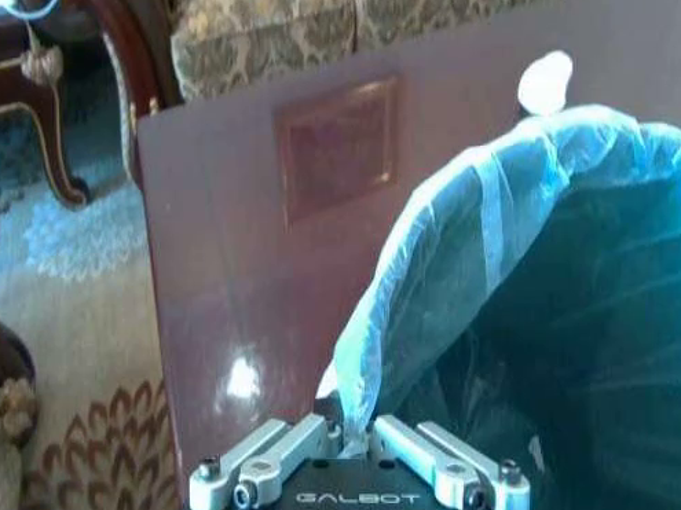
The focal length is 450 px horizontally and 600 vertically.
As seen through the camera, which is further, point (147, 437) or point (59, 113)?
point (59, 113)

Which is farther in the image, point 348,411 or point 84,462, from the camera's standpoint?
point 84,462

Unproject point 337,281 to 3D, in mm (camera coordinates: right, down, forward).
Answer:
(-6, 26, 601)

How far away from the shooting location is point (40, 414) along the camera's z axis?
1036mm

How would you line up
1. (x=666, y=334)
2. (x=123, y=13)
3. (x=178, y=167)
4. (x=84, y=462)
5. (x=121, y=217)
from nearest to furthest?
(x=666, y=334)
(x=178, y=167)
(x=84, y=462)
(x=123, y=13)
(x=121, y=217)

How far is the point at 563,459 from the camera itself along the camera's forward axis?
0.292 meters

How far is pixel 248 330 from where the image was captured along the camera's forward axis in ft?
1.842

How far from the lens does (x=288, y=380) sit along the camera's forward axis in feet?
1.709

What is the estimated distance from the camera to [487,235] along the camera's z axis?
20.3cm

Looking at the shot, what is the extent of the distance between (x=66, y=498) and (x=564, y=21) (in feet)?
4.400

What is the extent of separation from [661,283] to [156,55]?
3.944ft

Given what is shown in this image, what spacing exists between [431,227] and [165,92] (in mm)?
1187

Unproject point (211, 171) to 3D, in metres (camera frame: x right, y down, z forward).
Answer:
(-0.218, -0.106, 0.735)

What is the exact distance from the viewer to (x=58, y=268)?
4.114 ft

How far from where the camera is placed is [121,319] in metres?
1.166

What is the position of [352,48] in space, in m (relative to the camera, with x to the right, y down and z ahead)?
(0.033, -0.460, 1.324)

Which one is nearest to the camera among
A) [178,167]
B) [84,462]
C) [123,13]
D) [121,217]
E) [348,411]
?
[348,411]

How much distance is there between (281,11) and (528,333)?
109.0cm

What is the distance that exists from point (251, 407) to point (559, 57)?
2.308 ft

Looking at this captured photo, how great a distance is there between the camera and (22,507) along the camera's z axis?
92.8cm

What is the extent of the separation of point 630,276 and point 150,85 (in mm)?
1188

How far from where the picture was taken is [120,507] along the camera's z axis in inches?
36.65

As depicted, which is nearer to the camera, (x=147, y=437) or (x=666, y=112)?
(x=666, y=112)
